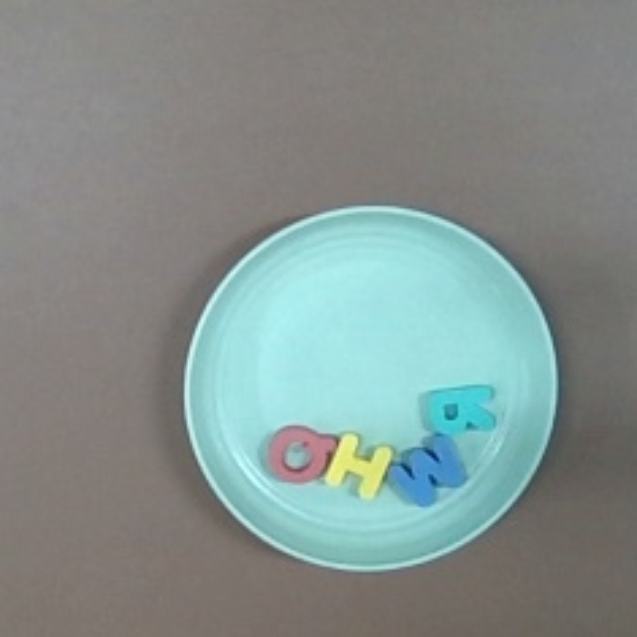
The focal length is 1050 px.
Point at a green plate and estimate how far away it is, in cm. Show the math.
Pixel: (370, 310)
Opposite edges: (240, 519), (501, 259)
Apparent size = √((501 − 240)² + (519 − 259)²) = 368 px
Physical size ≈ 19.8 cm
Distance = focal length × physical size / apparent size = 1050 × 19.8 / 368 = 56.5 cm
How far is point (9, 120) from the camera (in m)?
0.571
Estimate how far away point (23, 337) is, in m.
0.592
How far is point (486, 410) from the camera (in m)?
0.578
